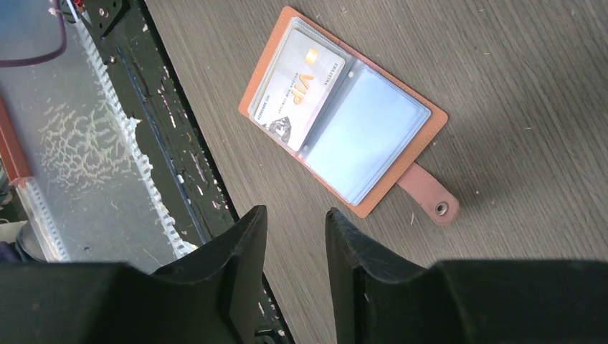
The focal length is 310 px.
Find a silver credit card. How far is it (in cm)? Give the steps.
Position in the image: (309, 66)
Edges: (271, 134), (319, 43)
Span in the image = √((319 − 271)² + (134 − 43)²) = 103 px
Actual span ≈ 8.5 cm
Distance = focal length × actual span ÷ span in the image = 310 × 8.5 ÷ 103 = 25.6 cm
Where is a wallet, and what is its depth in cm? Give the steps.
Position in the image: (353, 123)
Edges: (321, 182), (394, 77)
Span in the image = √((394 − 321)² + (182 − 77)²) = 128 px
Actual span ≈ 10.1 cm
Distance = focal length × actual span ÷ span in the image = 310 × 10.1 ÷ 128 = 24.5 cm
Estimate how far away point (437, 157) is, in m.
0.225
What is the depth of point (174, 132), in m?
0.366
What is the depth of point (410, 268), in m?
0.076
